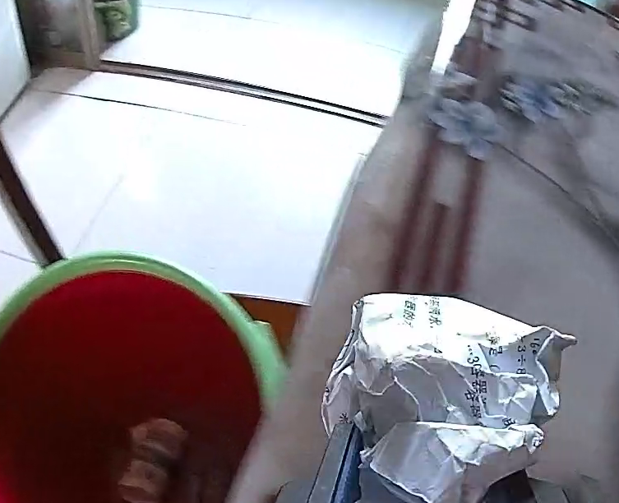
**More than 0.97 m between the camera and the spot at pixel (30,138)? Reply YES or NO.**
YES

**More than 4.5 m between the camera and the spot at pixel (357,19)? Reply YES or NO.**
NO

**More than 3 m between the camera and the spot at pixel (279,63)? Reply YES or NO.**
NO

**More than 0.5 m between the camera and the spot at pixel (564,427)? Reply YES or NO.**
NO

